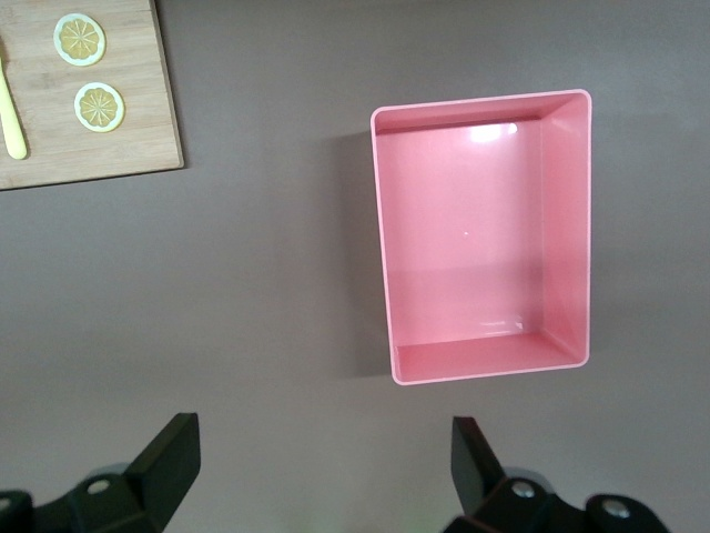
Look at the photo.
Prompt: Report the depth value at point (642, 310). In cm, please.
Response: 60.9 centimetres

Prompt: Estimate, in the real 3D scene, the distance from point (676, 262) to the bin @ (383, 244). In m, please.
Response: 0.427 metres

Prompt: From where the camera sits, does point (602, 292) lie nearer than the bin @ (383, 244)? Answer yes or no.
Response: No

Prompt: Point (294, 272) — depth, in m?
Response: 0.590 metres

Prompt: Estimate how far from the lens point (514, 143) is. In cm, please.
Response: 56.4 centimetres

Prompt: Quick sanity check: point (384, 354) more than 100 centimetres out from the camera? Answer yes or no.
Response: No

